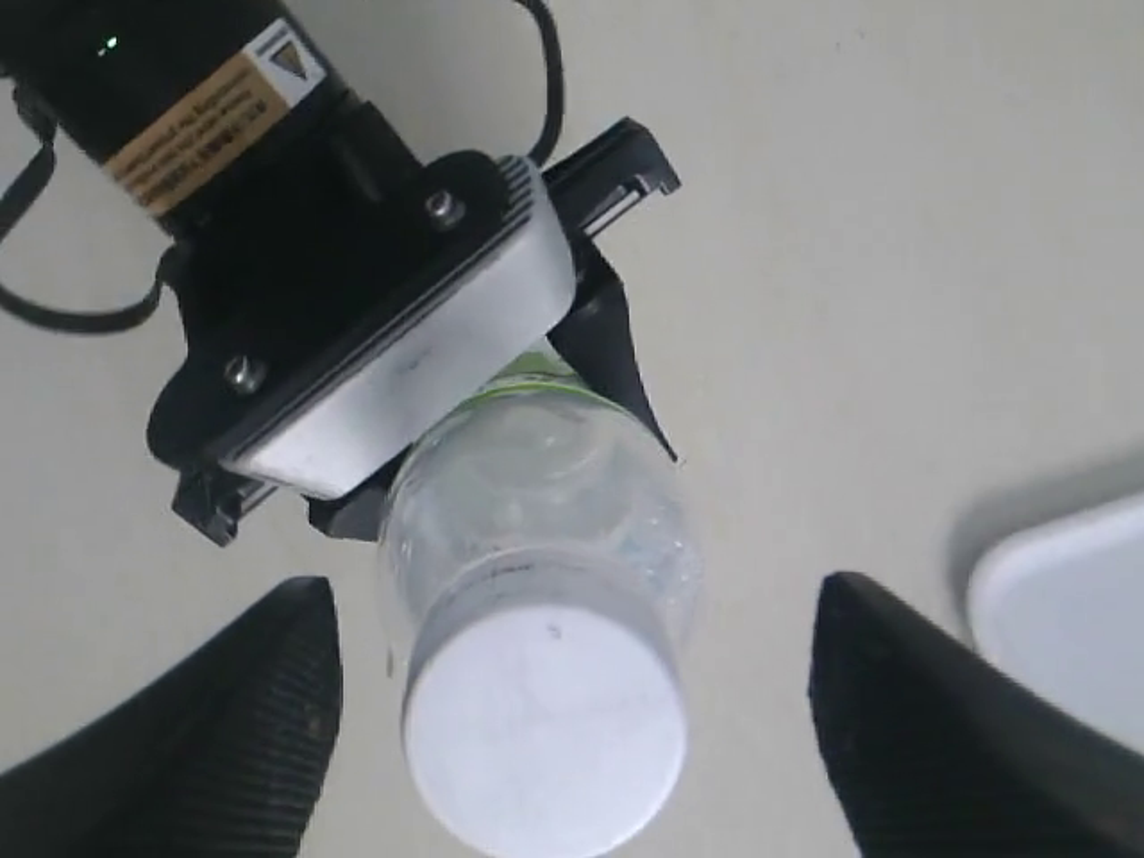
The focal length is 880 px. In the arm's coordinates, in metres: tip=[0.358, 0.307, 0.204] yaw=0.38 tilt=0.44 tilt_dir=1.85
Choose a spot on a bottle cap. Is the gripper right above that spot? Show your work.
Bottle cap: at (546, 724)
Where the gripper would land: (580, 643)
Error right in the picture ~ -0.005 m
Error up in the picture ~ -0.009 m
Picture right, in the arm's axes = (cos(yaw), sin(yaw)) = (cos(0.38), sin(0.38)) = (0.929, 0.371)
Picture up, in the arm's axes = (-sin(yaw), cos(yaw)) = (-0.371, 0.929)
Move = error right * picture right + error up * picture up = -0.005 * (0.929, 0.371) + (-0.009) * (-0.371, 0.929) = (-0.001, -0.010) m
Goal = tip + move = (0.358, 0.307) + (-0.001, -0.010) = (0.357, 0.297) m
Length of the move = sqrt((-0.001)**2 + (-0.010)**2) = 0.010 m
Lined up (within 0.02 m)? 0.010 < 0.02, so yes
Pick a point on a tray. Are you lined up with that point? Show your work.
Tray: at (1073, 592)
Where the gripper would land: (580, 643)
Error right in the picture ~ 0.224 m
Error up in the picture ~ -0.023 m, after correcting for the viewing angle (in raw pixels, the point is above the landing spot)
Picture right, in the arm's axes = (cos(yaw), sin(yaw)) = (cos(0.38), sin(0.38)) = (0.929, 0.371)
Picture up, in the arm's axes = (-sin(yaw), cos(yaw)) = (-0.371, 0.929)
Move = error right * picture right + error up * picture up = 0.224 * (0.929, 0.371) + (-0.023) * (-0.371, 0.929) = (0.217, 0.062) m
Goal = tip + move = (0.358, 0.307) + (0.217, 0.062) = (0.575, 0.369) m
Length of the move = sqrt(0.217**2 + 0.062**2) = 0.226 m
Lined up (within 0.02 m)? 0.226 >= 0.02, so no
